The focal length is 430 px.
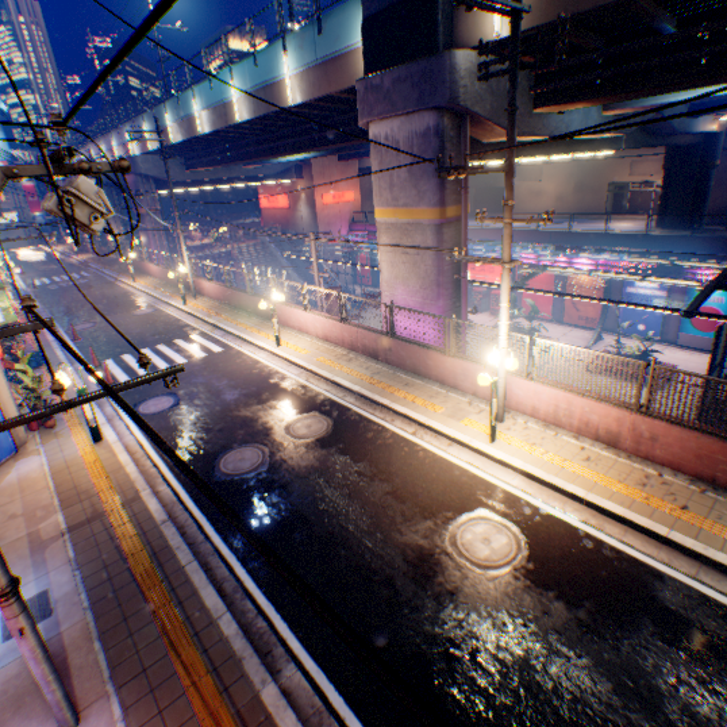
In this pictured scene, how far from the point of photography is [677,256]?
2362 cm

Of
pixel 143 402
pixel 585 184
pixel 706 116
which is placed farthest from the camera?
pixel 585 184

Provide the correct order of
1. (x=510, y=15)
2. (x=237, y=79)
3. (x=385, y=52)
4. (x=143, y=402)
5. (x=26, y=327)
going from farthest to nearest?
(x=237, y=79) > (x=143, y=402) > (x=385, y=52) > (x=510, y=15) > (x=26, y=327)

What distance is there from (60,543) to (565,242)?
110ft

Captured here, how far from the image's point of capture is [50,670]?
5.32m

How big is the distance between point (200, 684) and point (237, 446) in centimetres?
602

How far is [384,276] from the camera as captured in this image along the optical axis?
1623 centimetres

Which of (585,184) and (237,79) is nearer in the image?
(237,79)

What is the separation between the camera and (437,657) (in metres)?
6.44

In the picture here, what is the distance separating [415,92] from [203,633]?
13.9 m

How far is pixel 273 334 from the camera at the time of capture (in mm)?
19032

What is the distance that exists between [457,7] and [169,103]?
87.6 feet

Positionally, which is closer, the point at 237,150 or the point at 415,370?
the point at 415,370

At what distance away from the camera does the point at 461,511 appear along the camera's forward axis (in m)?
8.95

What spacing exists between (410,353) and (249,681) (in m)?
9.74

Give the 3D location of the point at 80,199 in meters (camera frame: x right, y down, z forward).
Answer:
(-2.68, -1.56, 3.95)

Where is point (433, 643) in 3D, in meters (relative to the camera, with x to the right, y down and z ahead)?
(1.00, 4.07, 6.62)

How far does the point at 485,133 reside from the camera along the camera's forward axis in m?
13.9

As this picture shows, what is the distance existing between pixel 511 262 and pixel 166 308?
2186cm

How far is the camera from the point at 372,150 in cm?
1455

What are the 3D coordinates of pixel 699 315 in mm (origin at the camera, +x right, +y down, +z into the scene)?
(12114, -1782, 15799)

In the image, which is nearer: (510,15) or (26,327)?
(26,327)

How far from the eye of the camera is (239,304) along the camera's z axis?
75.4 ft
